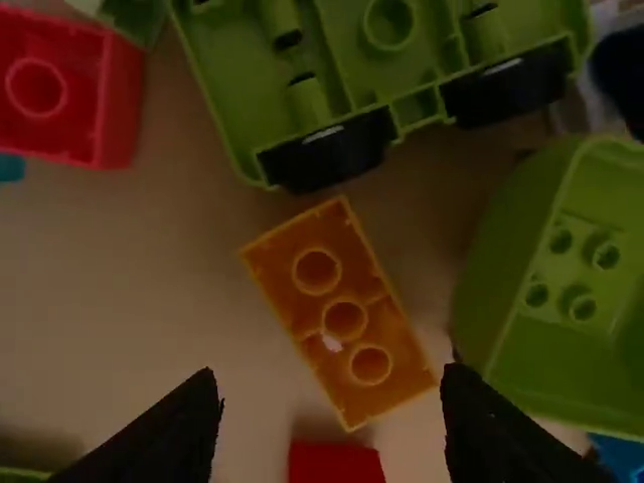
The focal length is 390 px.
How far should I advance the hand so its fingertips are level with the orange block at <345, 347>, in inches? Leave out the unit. 0.8
